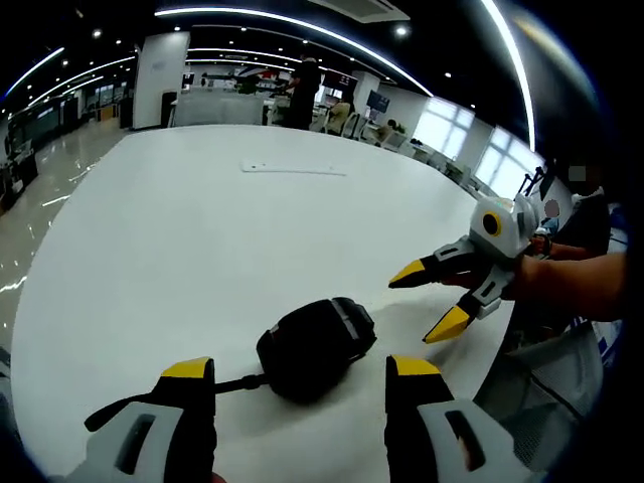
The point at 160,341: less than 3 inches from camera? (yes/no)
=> No
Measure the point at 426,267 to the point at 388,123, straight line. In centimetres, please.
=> 455.2 centimetres
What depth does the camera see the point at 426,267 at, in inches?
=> 9.1 inches
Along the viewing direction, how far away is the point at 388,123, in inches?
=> 140.8 inches
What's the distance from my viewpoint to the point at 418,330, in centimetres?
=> 24.0 centimetres
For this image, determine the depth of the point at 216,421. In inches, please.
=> 4.8 inches
